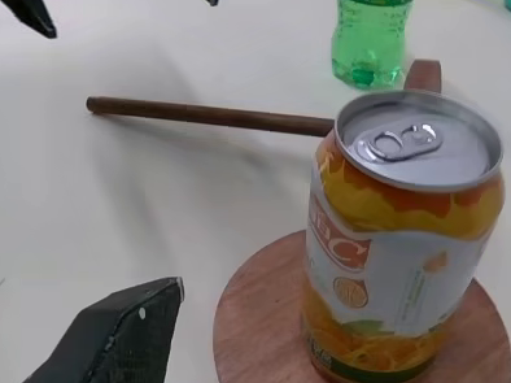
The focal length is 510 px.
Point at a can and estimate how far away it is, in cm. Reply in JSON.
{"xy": [407, 186], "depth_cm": 14.6}
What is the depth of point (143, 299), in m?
0.08
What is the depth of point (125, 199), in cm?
31.5
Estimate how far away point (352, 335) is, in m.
0.19
